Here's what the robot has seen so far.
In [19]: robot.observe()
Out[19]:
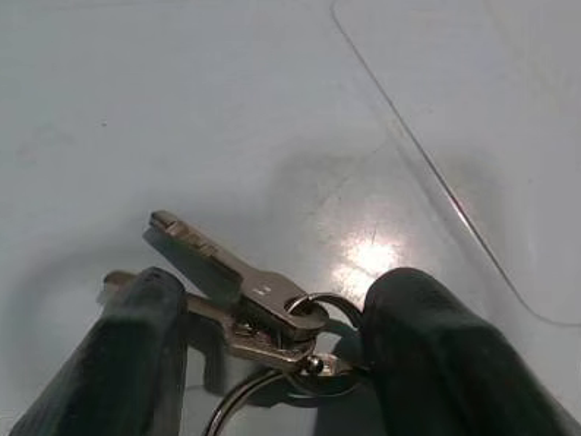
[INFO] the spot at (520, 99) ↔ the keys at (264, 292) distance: 3.9 in
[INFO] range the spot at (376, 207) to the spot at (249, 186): 1.1 in
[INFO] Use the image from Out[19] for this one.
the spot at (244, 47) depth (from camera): 6.2 in
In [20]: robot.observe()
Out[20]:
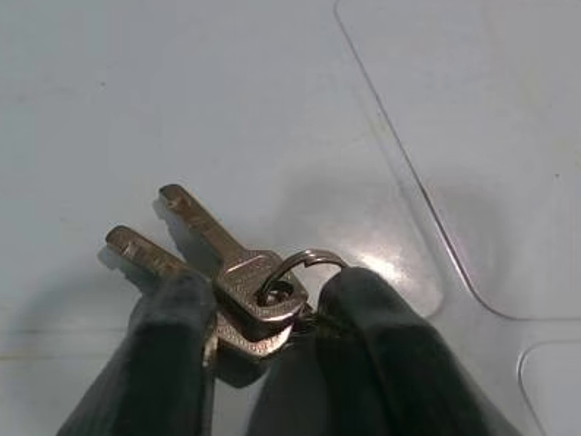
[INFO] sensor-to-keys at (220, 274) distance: 4.5 in
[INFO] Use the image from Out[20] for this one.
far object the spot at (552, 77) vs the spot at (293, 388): the spot at (552, 77)
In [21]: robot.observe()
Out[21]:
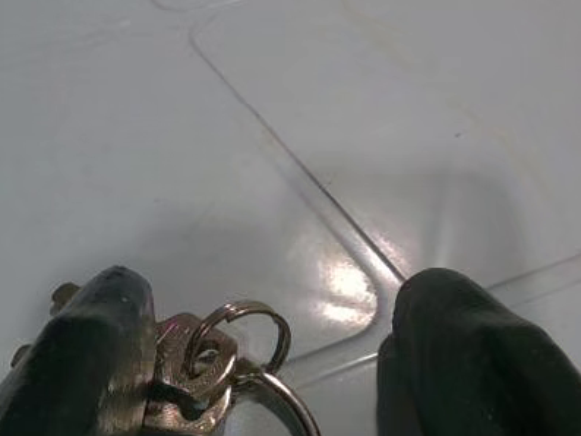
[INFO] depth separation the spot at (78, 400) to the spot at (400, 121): 3.7 in
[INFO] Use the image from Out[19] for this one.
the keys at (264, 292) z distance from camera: 4.4 in
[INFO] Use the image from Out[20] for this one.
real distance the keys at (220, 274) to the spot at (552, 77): 5.0 in
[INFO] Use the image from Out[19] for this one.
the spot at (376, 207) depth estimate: 5.4 in
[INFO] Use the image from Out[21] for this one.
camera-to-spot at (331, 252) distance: 5.0 in
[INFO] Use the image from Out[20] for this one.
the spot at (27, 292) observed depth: 4.0 in
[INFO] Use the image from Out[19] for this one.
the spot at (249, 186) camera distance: 5.1 in
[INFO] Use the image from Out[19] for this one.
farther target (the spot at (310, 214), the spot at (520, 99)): the spot at (520, 99)
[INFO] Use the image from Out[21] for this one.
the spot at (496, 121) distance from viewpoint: 6.3 in
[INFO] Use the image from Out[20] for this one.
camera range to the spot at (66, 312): 4.0 in
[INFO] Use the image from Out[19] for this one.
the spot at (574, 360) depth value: 4.9 in
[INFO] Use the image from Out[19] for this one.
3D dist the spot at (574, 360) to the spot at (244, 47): 4.2 in
